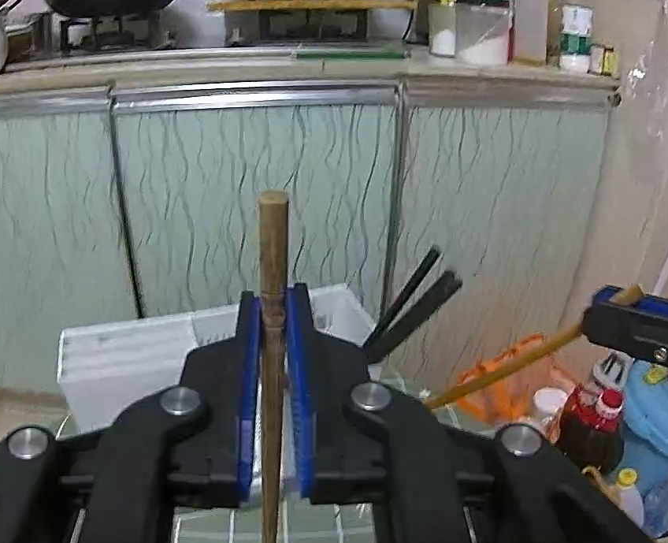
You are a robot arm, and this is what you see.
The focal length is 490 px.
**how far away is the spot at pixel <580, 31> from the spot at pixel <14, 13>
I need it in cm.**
128.6

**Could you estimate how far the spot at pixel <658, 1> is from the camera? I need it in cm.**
58.6

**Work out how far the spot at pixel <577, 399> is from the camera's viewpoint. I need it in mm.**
745

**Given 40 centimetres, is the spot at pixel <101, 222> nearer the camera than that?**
no

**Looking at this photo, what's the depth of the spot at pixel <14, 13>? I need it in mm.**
880

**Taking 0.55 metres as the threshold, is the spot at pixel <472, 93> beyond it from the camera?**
yes

